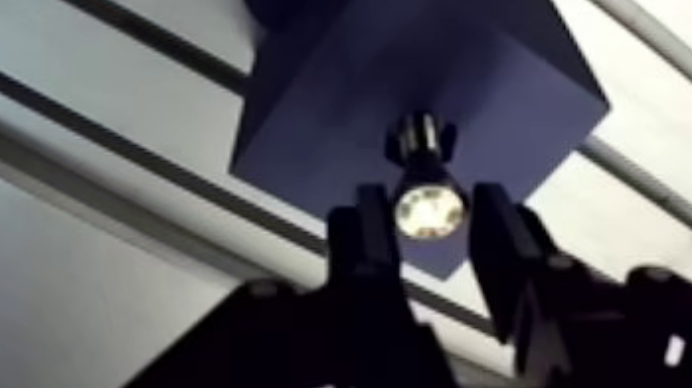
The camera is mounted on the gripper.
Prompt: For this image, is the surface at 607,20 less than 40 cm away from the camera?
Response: Yes

